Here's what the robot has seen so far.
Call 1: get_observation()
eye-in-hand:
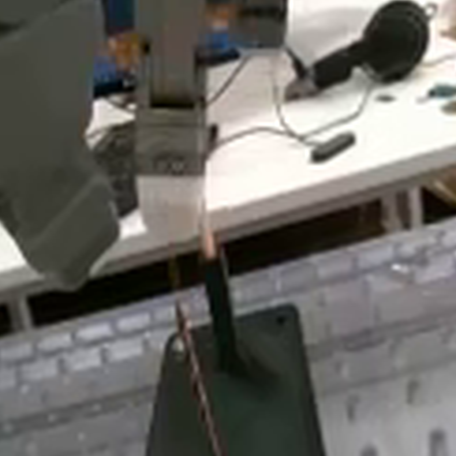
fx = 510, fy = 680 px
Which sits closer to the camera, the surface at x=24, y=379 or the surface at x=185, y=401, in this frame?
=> the surface at x=185, y=401
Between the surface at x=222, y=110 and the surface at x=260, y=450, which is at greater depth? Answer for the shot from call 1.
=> the surface at x=222, y=110
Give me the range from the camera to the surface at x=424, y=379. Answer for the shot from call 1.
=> 21.8 cm
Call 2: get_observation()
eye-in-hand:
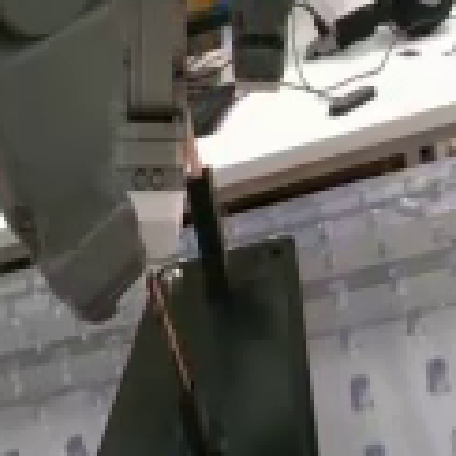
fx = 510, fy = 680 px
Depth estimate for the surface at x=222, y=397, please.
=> 17.2 cm
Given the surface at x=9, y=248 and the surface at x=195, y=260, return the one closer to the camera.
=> the surface at x=195, y=260
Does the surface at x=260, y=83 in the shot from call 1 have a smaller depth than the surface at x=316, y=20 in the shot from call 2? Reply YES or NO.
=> NO
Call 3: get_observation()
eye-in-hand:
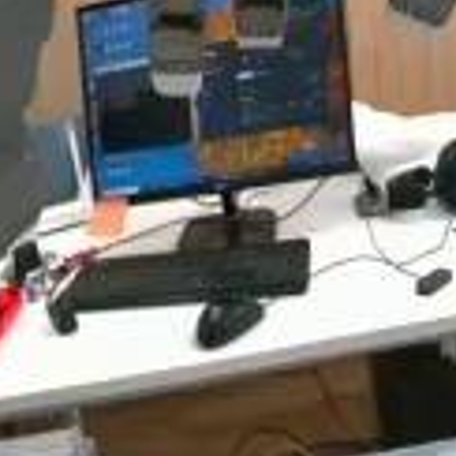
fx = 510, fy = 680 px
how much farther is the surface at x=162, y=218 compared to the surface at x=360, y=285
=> 42.1 cm
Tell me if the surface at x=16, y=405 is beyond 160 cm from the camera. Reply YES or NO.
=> NO
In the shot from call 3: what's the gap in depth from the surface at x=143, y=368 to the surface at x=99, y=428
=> 124.6 cm
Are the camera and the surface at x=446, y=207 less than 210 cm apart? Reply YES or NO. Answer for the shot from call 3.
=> YES
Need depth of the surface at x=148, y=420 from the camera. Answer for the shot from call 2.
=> 17.3 cm
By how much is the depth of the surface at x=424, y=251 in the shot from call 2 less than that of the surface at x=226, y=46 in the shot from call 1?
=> 67.2 cm
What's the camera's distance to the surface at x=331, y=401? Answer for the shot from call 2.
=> 17.3 cm
